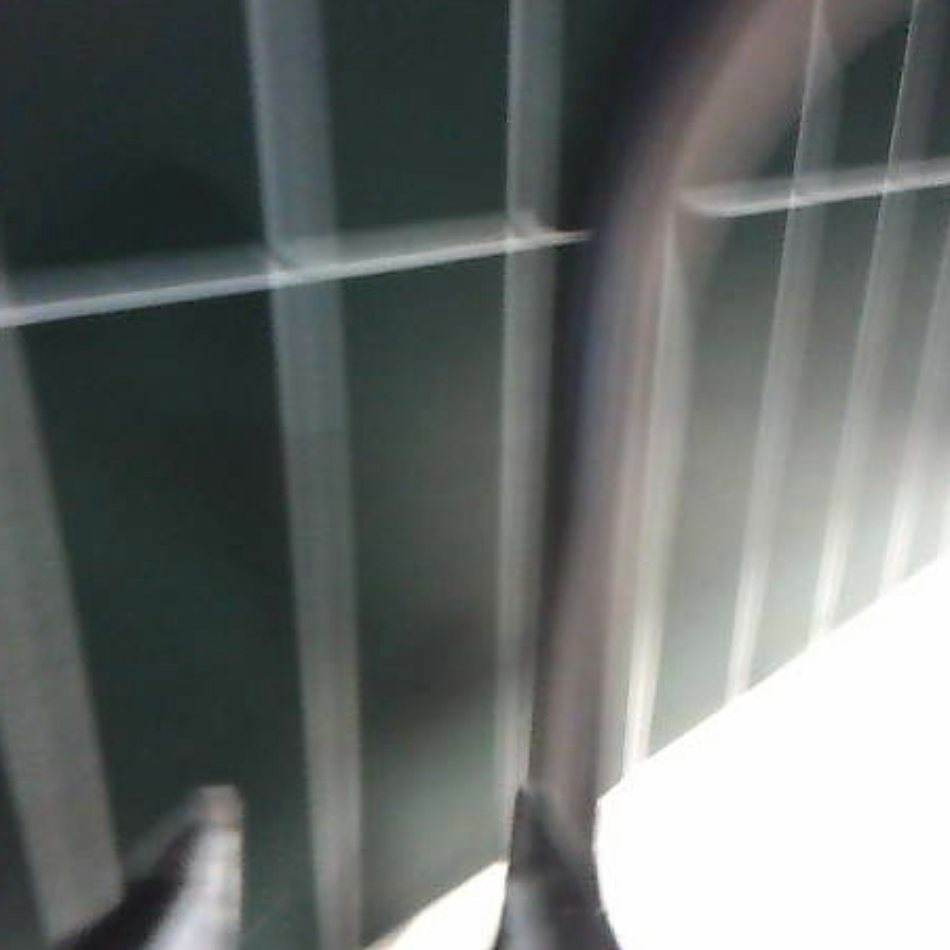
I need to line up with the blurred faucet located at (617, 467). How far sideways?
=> Estimate: 4.0 cm right.
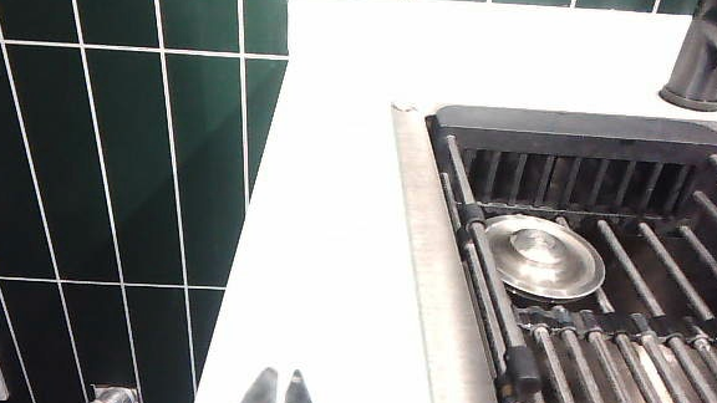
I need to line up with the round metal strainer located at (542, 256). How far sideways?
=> Estimate: 14.0 cm right.
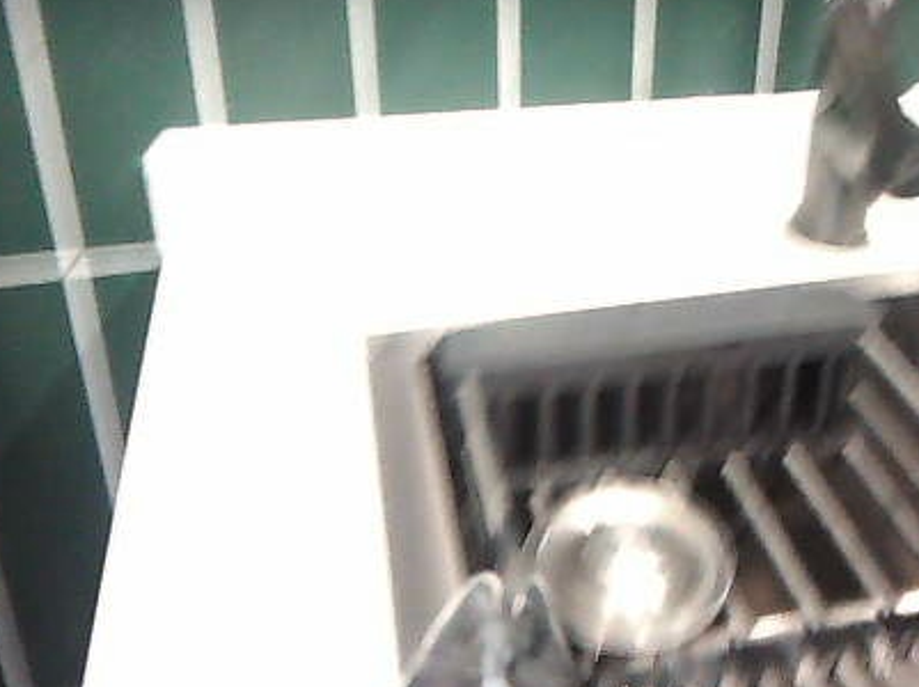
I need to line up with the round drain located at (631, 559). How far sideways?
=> Estimate: 1.6 cm right.
